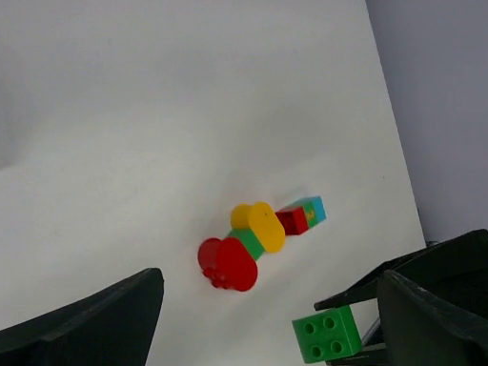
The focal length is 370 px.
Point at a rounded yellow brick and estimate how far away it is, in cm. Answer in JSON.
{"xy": [258, 218], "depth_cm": 39.9}
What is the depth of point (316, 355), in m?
0.250
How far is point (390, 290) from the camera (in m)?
0.131
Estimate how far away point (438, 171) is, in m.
0.738
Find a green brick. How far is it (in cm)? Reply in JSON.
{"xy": [328, 334], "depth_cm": 24.6}
